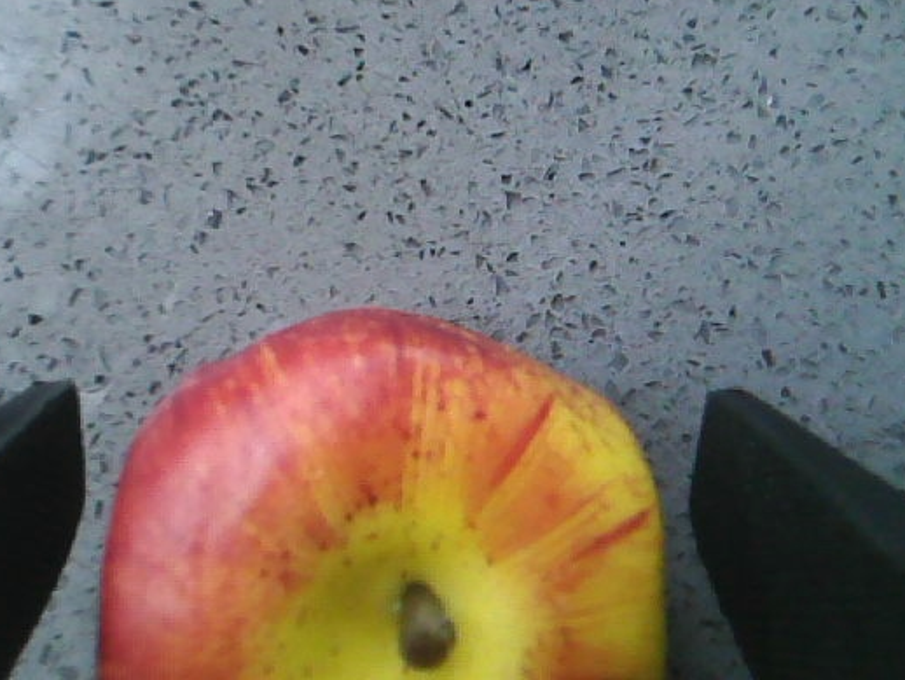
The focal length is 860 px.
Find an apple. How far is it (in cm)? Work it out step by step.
Position in the image: (376, 495)
Opposite edges: (117, 493), (656, 493)
Span in pixels = 656 - 117 = 539 px
Physical span ≈ 6.9 cm
Distance = focal length · physical span / span in pixels = 860 · 6.9 / 539 = 11.0 cm
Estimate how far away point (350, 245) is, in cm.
16.9
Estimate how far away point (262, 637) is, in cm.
9.9
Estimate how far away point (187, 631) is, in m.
0.099
